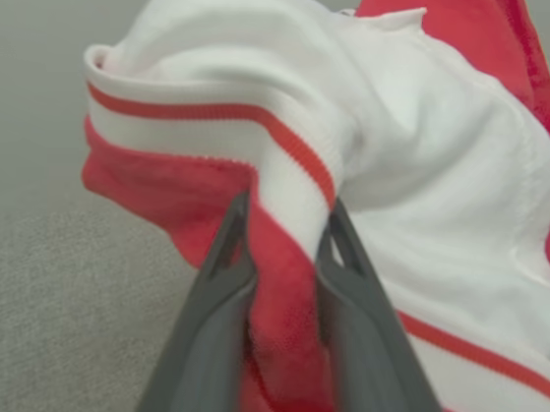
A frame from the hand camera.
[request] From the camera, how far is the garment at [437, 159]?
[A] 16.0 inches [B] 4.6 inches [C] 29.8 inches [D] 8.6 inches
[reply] [B] 4.6 inches
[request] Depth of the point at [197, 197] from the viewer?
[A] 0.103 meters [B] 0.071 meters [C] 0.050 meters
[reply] [A] 0.103 meters
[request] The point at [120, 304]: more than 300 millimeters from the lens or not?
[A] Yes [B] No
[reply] [B] No
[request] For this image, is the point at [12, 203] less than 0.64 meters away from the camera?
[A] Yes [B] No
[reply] [A] Yes
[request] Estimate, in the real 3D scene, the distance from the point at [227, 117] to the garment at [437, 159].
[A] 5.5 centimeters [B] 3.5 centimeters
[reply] [A] 5.5 centimeters
